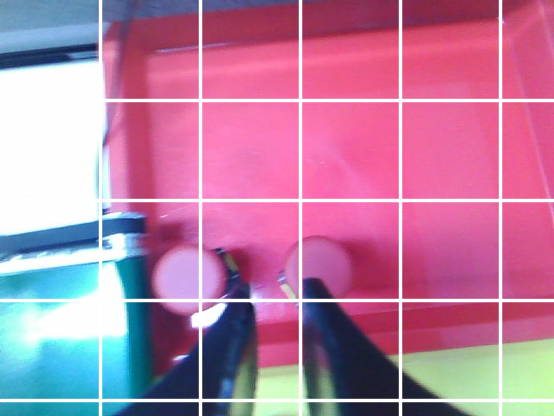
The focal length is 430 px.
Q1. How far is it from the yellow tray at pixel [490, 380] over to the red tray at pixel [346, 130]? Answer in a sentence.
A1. The distance is about 19.8 centimetres.

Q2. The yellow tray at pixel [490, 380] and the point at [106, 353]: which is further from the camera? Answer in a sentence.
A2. The yellow tray at pixel [490, 380] is deeper.

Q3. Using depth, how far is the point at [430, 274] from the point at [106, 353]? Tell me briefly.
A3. About 21.3 centimetres, straight-line.

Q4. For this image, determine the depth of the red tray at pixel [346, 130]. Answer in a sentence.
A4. The red tray at pixel [346, 130] sits about 32.2 centimetres away.

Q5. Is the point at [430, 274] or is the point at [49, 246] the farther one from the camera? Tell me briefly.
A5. The point at [430, 274].

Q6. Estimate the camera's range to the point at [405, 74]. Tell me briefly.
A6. Depth: 32.9 centimetres.

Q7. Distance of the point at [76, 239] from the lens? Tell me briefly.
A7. Somewhere near 24.5 centimetres.

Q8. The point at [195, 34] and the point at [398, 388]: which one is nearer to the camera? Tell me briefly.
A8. Should be the point at [398, 388].

